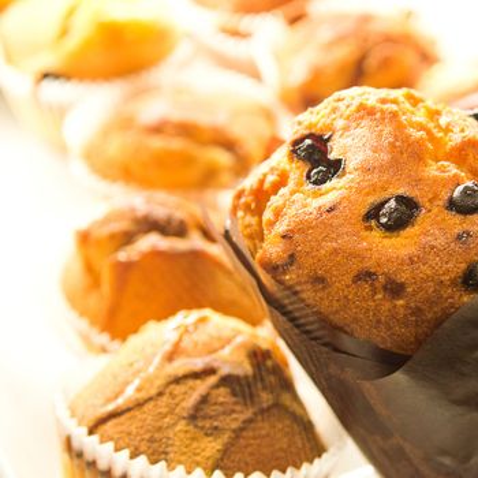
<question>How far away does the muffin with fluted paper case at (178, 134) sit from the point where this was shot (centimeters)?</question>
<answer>55.8 centimeters</answer>
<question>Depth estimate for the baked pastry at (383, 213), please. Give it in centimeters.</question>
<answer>37.4 centimeters</answer>
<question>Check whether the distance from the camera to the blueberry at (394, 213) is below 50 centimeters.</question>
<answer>yes</answer>
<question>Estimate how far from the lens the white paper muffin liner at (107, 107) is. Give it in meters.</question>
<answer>0.588 meters</answer>
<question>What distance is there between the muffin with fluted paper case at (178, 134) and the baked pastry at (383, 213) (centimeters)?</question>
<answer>19.9 centimeters</answer>
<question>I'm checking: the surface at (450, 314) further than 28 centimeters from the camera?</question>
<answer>yes</answer>
